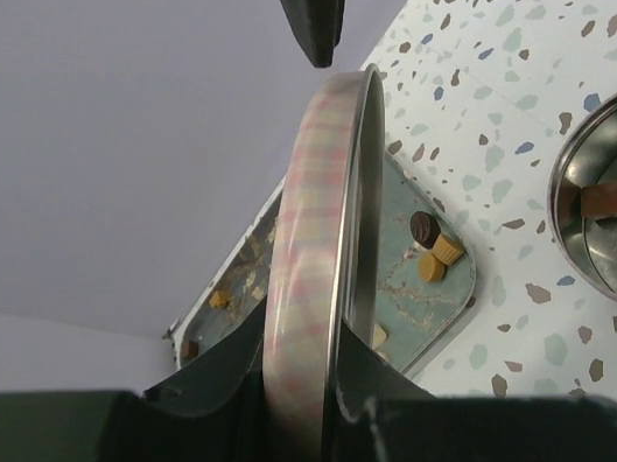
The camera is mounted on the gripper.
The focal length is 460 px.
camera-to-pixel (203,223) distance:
27.3 in
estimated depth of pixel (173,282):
29.6 in
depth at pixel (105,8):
18.8 in
